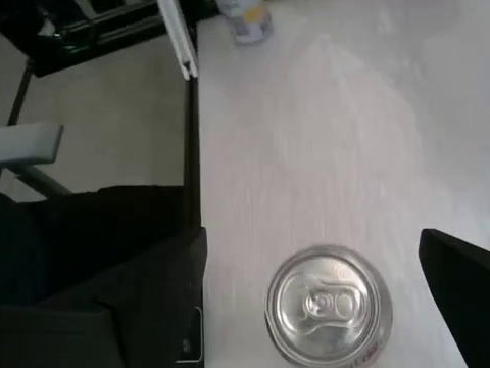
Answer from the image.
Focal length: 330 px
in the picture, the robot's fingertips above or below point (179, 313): Above
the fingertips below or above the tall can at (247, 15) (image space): Below
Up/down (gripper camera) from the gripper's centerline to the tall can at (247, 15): Up
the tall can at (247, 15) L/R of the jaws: Left
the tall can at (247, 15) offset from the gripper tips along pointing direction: 0.360 m
